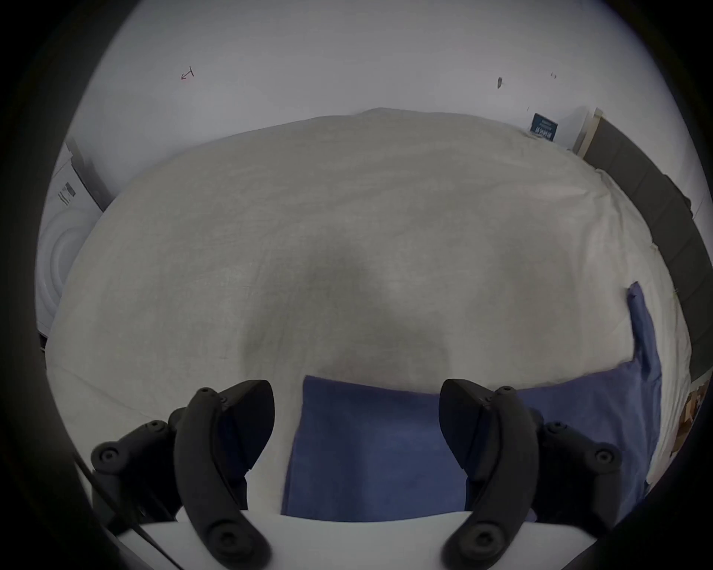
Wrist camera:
depth at point (201, 187): 27 centimetres.
point (312, 356) distance from point (268, 169): 29 centimetres.
point (312, 356) camera depth: 13 centimetres.
Euclidean point (201, 187)–point (371, 203): 30 centimetres.
